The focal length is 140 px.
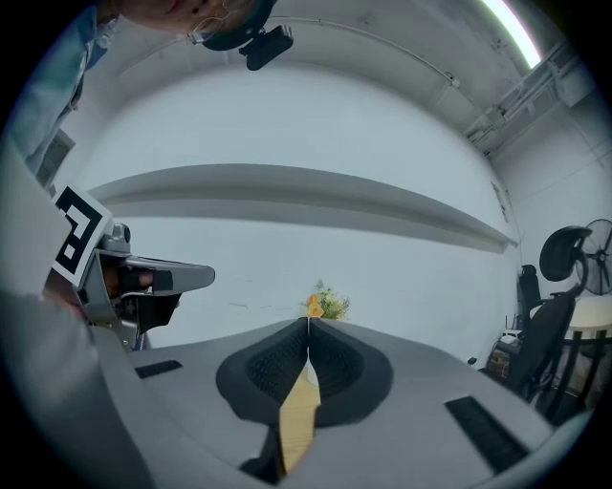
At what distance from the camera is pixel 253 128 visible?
528 millimetres

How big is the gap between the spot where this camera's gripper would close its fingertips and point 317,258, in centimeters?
50.2

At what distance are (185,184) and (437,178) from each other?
1.396 meters

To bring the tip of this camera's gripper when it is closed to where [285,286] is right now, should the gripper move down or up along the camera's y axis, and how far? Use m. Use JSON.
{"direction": "down", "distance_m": 0.115}

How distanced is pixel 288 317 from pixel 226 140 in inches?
30.99

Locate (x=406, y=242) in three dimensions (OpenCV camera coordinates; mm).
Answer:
(536, -12, 702)

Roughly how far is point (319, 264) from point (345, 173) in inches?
15.16

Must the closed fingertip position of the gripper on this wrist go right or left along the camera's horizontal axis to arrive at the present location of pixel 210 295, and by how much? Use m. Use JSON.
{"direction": "left", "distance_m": 0.392}

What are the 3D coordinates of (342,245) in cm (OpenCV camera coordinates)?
(15.3, 0.8, 63.7)

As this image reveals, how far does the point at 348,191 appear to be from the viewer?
638mm

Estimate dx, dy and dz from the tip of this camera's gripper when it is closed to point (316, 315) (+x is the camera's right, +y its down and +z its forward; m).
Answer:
(0.028, 0.157, 0.292)

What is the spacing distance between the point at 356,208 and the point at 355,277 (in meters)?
0.337

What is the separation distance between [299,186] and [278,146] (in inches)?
7.61

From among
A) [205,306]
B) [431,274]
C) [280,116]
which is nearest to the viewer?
[205,306]

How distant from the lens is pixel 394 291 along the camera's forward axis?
2.054 feet

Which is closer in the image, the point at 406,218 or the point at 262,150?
the point at 262,150

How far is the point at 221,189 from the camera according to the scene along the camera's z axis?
60.7 cm

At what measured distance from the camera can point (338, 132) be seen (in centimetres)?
59.4

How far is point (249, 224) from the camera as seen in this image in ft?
1.945

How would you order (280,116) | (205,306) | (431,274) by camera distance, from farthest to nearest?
(431,274)
(280,116)
(205,306)

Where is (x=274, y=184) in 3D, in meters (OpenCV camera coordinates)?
(-0.151, -0.267, 0.611)

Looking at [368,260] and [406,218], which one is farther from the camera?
[406,218]

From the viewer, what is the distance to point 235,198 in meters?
0.610

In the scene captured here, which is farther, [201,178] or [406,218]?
[406,218]

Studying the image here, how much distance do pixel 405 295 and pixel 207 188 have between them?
1122mm

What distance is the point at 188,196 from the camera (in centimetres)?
57.4

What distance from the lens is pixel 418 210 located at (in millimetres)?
731
